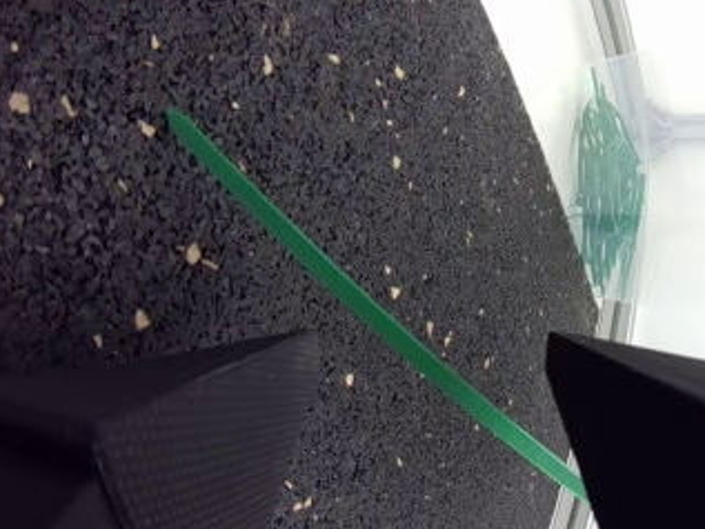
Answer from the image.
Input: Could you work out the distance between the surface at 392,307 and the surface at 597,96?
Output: Approximately 15.5 inches
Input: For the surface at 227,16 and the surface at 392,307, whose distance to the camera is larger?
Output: The surface at 392,307
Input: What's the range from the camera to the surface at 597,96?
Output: Approximately 17.7 inches
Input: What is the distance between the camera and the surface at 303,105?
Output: Approximately 5.9 inches
